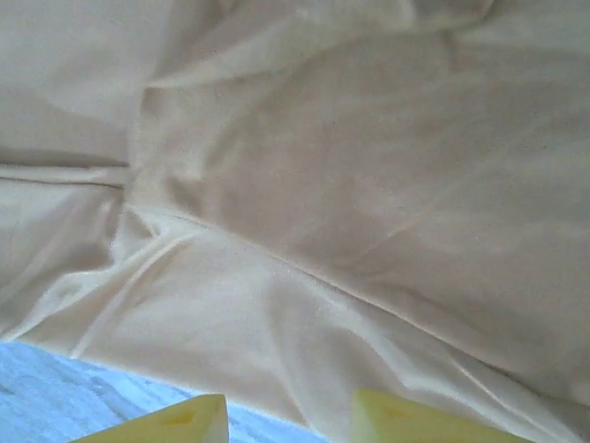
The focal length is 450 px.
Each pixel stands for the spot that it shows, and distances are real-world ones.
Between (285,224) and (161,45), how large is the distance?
0.231 feet

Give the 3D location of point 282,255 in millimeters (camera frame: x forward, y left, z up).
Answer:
(154, 4, -12)

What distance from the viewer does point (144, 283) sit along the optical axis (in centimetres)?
18.2

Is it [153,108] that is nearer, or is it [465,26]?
[465,26]

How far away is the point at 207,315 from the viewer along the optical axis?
0.175m

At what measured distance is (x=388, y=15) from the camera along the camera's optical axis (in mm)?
120

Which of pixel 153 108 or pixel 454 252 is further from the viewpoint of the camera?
pixel 153 108

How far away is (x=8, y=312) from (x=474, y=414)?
213mm

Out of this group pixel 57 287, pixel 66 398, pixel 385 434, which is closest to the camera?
pixel 385 434

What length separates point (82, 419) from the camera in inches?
9.30

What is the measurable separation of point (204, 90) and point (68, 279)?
0.362 feet

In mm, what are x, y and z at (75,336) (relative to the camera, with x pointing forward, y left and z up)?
(203, 101, -53)

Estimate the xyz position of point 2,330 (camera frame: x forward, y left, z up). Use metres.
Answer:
(0.219, 0.146, -0.054)

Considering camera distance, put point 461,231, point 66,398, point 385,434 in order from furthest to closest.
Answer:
1. point 66,398
2. point 461,231
3. point 385,434

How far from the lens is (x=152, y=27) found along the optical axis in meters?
0.146

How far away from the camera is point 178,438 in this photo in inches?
2.74

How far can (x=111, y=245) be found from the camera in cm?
18.1

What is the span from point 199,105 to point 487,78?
0.282 ft

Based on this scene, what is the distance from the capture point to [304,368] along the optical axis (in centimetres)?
16.6

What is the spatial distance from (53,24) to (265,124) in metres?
0.086

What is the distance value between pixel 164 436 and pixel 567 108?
11.5 centimetres

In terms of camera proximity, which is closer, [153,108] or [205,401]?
[205,401]

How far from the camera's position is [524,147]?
11.8cm
